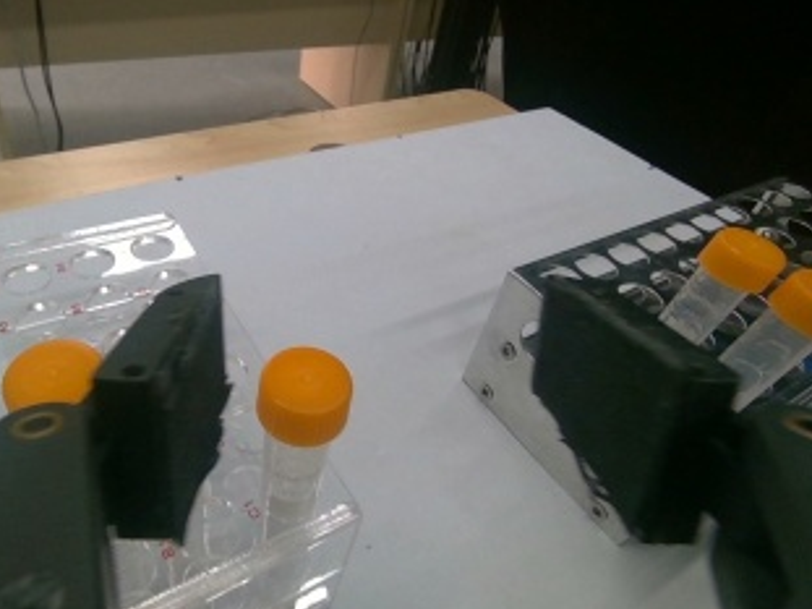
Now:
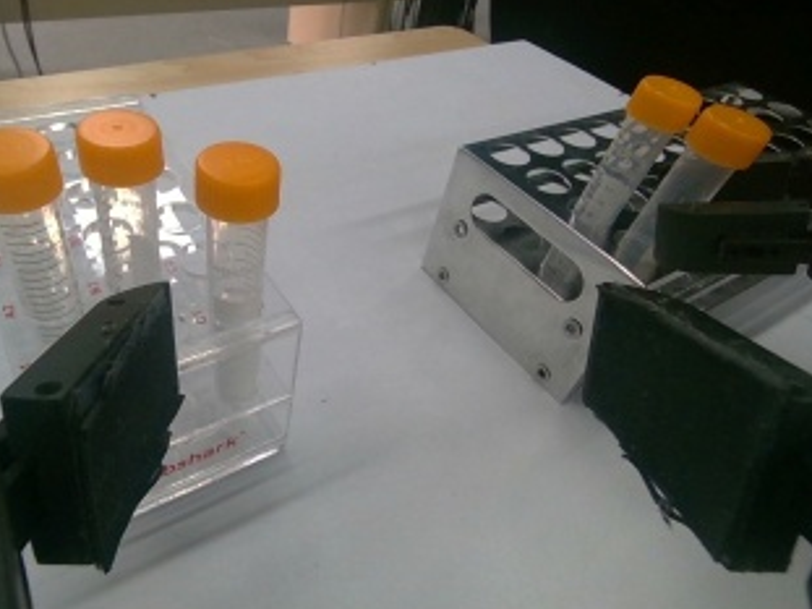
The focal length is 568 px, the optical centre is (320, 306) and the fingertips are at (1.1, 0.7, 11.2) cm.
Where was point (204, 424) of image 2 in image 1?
out of view
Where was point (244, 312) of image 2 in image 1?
[299, 509]
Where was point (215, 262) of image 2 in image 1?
[273, 469]
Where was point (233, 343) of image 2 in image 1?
[289, 546]
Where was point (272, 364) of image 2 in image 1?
[327, 553]
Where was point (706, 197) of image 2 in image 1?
[788, 361]
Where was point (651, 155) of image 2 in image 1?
[723, 308]
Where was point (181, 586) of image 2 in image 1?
out of view
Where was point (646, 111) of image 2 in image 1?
[720, 268]
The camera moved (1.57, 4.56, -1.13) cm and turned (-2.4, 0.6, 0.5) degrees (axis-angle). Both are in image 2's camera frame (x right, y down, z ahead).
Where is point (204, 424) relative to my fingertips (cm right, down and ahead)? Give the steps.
Match in image 1: out of view, so can't triangulate
Depth ≈ 18.2 cm
Right of the camera = (x − centre x) × depth ÷ focal length = (204 − 320) × 18.2 ÷ 568 = -3.7 cm
Down from the camera = (y − centre y) × depth ÷ focal length = (424 − 306) × 18.2 ÷ 568 = 3.8 cm
From the fingertips = (right, down, depth) − fingertips = (-3.7, 3.8, 18.2) − (1.1, 0.7, 11.2) = (-4.8, 3.1, 7.0) cm
Between the fingers? no
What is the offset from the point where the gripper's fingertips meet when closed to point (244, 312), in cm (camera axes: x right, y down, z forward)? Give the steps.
Match in image 1: (299, 509)
Lens distortion: small
Without the rotation = (299, 509) rotated by (2.4, -0.6, -0.5) degrees = (295, 483)
Parallax in y = 483 − 312 = 171 px
Pixels from centre = 483 − 306 = 177 px
Depth = (focal length × move down − pixels from centre × move ahead) ÷ parallax = (568 × 4.56 − 177 × (-1.13)) ÷ 171 = (2590.08 − (-200.01)) ÷ 171 = 2790.09 ÷ 171 = 16.3 cm
Right of the camera = (x − centre x) × depth ÷ focal length = (244 − 320) × 16.3 ÷ 568 = -2.2 cm
Down from the camera = (y − centre y) × depth ÷ focal length = (312 − 306) × 16.3 ÷ 568 = 0.2 cm
From the fingertips = (right, down, depth) − fingertips = (-2.2, 0.2, 16.3) − (1.1, 0.7, 11.2) = (-3.3, -0.5, 5.1) cm
Between the fingers? no
